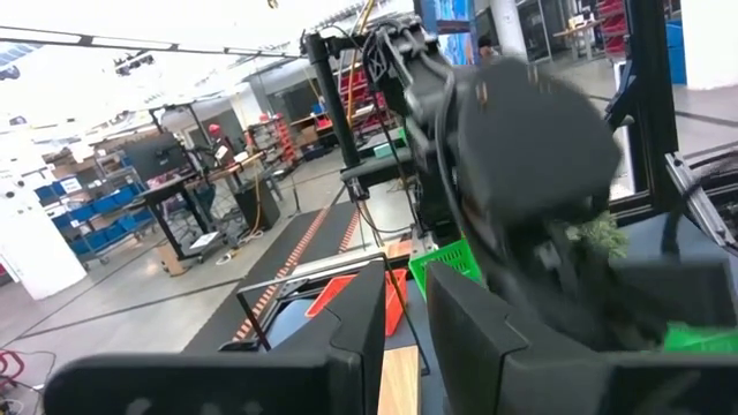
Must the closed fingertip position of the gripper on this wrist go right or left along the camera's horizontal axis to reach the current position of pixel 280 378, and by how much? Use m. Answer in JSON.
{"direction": "left", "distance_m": 0.019}

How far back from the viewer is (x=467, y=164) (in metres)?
0.166

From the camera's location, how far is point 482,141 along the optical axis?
165mm

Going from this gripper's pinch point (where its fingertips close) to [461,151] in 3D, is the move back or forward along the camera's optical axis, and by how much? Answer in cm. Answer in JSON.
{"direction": "forward", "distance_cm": 5.9}

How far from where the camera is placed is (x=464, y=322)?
73mm

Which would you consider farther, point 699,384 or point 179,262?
point 179,262

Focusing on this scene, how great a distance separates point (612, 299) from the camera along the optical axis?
19.0cm

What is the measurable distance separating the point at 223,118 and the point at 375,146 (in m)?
4.319

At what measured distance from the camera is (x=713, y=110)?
304.5cm

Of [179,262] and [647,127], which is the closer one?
[647,127]

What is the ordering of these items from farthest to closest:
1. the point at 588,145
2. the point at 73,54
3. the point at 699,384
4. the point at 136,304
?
the point at 73,54, the point at 136,304, the point at 588,145, the point at 699,384

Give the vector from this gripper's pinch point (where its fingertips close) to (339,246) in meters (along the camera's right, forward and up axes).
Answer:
(-0.294, 3.137, -0.285)

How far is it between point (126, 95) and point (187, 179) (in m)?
1.630

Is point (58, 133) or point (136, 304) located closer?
point (136, 304)

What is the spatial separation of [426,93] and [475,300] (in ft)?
0.735

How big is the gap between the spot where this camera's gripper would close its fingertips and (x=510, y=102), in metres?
0.105

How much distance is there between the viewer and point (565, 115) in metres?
0.164

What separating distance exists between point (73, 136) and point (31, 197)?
2.801 ft

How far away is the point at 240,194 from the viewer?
4.325 meters

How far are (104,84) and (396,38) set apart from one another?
542.0 cm

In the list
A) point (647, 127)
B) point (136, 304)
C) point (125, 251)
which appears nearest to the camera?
point (647, 127)

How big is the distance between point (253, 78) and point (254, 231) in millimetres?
2004

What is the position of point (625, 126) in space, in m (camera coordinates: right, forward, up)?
(0.409, 0.598, 0.137)

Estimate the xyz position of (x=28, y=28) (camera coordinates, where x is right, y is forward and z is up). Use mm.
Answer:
(-2735, 2947, 1453)

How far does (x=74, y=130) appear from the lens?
450.6 cm

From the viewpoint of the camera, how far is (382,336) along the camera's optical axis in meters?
0.083

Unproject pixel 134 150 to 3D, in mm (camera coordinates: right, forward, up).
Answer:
(-2414, 3756, 614)
